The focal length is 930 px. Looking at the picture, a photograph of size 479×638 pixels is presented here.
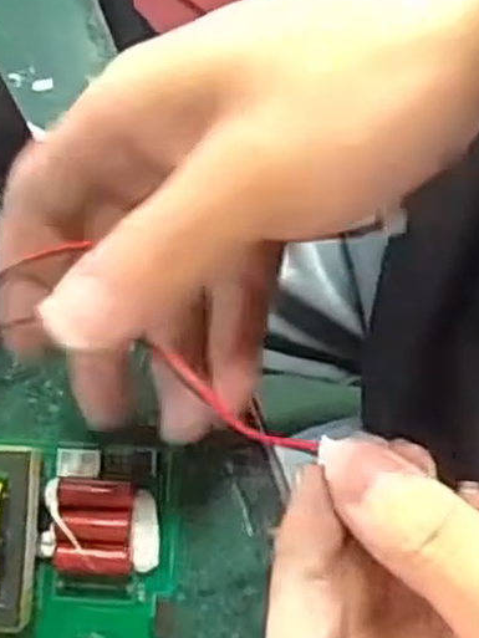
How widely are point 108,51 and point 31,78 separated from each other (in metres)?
0.03

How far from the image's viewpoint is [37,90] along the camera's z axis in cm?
29.4

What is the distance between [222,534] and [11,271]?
10.0 centimetres

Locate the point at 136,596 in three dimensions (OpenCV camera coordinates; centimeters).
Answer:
(-3.0, 7.9, 27.2)

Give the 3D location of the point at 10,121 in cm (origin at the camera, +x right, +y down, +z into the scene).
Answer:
(-6.5, -5.6, 25.4)

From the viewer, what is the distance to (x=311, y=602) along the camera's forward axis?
215mm

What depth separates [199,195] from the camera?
0.20 m

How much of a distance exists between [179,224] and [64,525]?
0.343 feet

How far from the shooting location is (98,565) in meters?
0.26

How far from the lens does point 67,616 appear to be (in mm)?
270

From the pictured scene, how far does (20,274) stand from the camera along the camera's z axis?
0.801ft

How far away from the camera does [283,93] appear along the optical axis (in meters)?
0.20

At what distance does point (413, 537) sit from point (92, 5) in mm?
198

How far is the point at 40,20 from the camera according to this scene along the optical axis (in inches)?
11.68

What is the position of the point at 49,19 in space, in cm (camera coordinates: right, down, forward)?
(-6.3, -10.0, 29.7)

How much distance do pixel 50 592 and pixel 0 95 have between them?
0.14 metres

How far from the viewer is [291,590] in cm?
21.7
